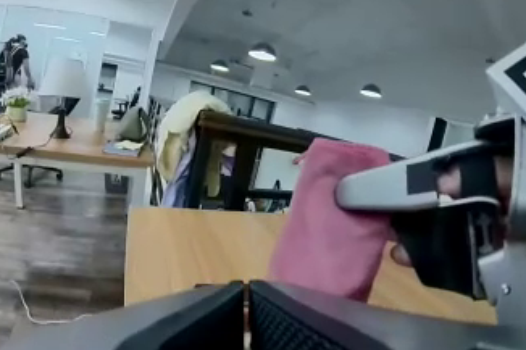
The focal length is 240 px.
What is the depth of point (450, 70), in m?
4.04
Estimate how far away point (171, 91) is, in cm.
612.8
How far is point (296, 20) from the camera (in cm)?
444.7
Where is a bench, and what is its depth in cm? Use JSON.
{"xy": [184, 250], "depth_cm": 44.8}
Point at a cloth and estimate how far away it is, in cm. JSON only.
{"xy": [325, 218], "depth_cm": 17.3}
